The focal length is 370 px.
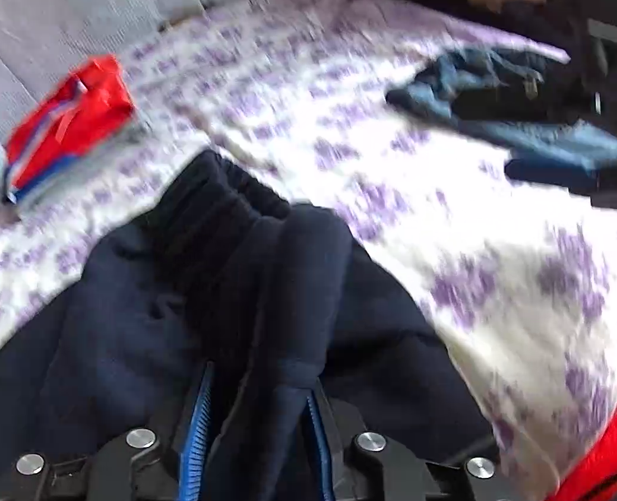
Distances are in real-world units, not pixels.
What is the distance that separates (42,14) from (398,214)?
33.64 inches

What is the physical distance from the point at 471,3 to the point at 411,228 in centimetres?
70.7

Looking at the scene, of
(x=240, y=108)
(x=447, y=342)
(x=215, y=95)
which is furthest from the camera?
(x=215, y=95)

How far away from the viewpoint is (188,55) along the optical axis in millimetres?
648

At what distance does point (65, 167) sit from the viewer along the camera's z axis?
428 millimetres

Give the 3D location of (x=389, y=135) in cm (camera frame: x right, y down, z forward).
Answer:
(8.0, -11.1, 33.6)

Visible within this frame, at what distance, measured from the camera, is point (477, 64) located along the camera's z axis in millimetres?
359

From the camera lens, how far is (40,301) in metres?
0.273

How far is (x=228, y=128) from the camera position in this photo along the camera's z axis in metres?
0.430

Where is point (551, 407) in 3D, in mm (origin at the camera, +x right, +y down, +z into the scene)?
(123, 71, 138)

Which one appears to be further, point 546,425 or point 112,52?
point 112,52

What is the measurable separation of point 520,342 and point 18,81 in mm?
982

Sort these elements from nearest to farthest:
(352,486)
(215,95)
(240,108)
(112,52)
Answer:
(352,486) < (240,108) < (215,95) < (112,52)

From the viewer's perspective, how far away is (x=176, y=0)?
65.0cm

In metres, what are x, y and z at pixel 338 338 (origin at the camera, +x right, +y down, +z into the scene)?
(0.013, 0.035, 0.146)

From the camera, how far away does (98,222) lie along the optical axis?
1.117ft

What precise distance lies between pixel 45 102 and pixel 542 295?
68.5 centimetres

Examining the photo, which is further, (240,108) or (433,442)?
(240,108)

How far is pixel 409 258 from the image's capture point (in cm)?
22.2

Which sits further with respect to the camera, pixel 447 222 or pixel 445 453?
pixel 447 222

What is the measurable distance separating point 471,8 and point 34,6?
0.943m

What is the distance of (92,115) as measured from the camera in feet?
1.374

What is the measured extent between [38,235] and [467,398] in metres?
0.475
